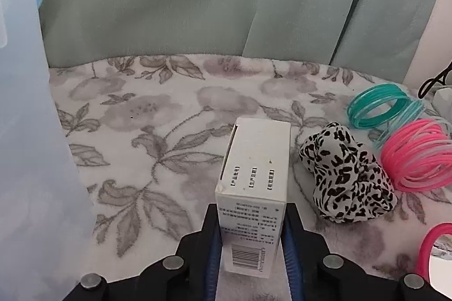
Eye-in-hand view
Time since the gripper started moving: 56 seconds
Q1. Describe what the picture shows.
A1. A gripper is positioned around a small white box on a floral-patterned fabric, with an animal-print scrunchie and bundles of teal and pink bands to the right.

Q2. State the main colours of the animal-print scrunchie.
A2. Black and white

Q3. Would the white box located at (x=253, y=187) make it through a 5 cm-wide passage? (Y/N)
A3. Y

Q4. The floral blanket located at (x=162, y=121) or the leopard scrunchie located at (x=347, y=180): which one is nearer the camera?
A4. The leopard scrunchie

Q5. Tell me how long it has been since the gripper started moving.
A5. It has been 56 seconds since the gripper started moving.

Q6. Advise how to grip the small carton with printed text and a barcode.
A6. Gently, by its opposite sides

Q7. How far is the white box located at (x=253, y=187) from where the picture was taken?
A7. 9.0 cm

